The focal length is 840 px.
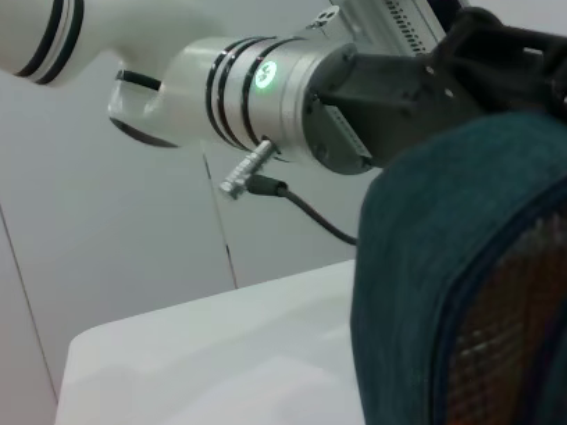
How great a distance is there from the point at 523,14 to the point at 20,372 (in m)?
1.085

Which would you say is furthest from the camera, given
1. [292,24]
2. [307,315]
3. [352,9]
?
[292,24]

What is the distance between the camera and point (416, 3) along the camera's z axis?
1.527 ft

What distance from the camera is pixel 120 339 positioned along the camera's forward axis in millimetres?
680

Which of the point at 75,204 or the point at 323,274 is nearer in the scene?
the point at 323,274

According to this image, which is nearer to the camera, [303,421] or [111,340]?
[303,421]

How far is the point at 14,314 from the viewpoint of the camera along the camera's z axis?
152.0cm

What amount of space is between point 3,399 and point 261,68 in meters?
1.292

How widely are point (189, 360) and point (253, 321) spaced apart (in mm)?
72

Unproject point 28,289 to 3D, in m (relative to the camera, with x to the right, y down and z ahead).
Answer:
(-0.459, 0.139, 1.509)

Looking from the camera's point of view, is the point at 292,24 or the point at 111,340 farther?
the point at 292,24

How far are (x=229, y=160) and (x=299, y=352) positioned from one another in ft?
2.941

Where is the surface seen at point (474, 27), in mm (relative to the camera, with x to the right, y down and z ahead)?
(77, -76, 344)

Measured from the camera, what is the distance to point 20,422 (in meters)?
1.578

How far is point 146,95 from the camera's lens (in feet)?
1.757

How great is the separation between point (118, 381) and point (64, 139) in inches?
35.89

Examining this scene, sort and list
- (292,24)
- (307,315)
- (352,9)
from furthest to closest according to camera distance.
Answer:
(292,24) > (307,315) > (352,9)

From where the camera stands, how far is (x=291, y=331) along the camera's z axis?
2.090 ft

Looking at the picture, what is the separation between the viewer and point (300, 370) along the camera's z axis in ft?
1.872

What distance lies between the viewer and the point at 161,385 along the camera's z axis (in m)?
0.581

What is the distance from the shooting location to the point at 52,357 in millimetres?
1547

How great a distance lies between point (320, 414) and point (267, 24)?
0.992 metres

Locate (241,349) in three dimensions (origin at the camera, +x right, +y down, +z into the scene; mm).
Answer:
(-31, 100, 620)
